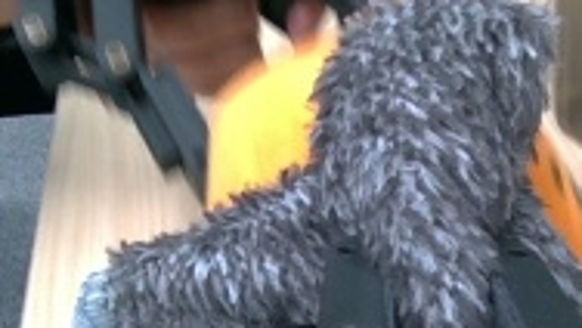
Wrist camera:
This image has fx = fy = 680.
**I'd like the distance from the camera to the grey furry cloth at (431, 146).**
9.4 cm.

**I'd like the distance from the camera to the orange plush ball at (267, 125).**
14.5 cm.

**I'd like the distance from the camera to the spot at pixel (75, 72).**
18.2 cm.

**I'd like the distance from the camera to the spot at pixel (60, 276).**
30.6 cm.

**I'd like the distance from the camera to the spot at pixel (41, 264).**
31.3 cm.

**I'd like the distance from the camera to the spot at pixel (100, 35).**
18.0 cm.

